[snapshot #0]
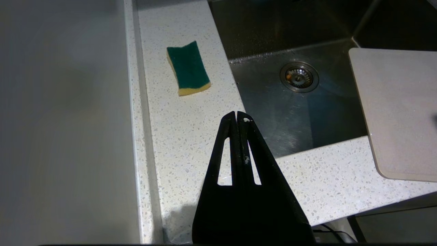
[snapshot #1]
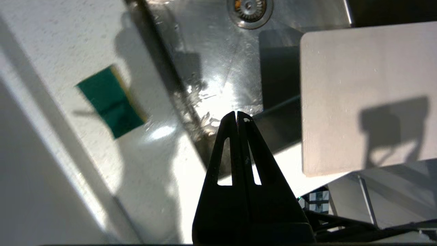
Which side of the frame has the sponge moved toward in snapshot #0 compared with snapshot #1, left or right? Right.
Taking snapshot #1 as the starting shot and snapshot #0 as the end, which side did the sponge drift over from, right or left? Left.
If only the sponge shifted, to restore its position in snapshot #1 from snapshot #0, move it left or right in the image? Left.
